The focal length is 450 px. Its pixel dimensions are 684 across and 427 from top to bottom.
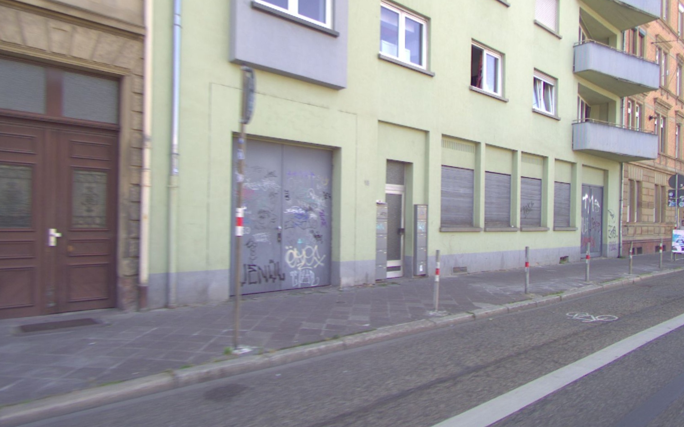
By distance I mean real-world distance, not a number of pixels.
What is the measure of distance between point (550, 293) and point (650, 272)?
6029 millimetres

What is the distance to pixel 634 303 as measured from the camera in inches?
339

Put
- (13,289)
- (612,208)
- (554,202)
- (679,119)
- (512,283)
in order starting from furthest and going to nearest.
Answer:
(679,119) > (612,208) > (554,202) > (512,283) > (13,289)

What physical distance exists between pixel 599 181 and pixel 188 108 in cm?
1690

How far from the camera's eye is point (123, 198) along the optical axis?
6.66 meters

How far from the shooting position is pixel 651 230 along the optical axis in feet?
72.4

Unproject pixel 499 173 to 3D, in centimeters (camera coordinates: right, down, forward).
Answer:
(474, -116, 1363)

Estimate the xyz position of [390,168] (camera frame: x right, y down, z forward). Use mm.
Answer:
(1142, -1015, 10748)

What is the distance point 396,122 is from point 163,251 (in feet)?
19.5

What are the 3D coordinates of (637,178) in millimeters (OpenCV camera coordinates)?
(13562, -1551, 20894)

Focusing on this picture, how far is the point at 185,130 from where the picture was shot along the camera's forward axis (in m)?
7.19

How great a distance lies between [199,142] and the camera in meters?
7.30

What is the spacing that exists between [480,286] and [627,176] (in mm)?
13913

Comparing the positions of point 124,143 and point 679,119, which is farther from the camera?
point 679,119

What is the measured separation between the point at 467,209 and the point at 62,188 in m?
9.69

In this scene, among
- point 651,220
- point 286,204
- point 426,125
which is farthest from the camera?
point 651,220

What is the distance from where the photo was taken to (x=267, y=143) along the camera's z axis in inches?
334

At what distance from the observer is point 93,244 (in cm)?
663

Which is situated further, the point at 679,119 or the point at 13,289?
the point at 679,119

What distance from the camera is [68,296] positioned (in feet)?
21.1

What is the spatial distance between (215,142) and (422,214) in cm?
550

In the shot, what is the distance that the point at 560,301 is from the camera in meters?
8.97
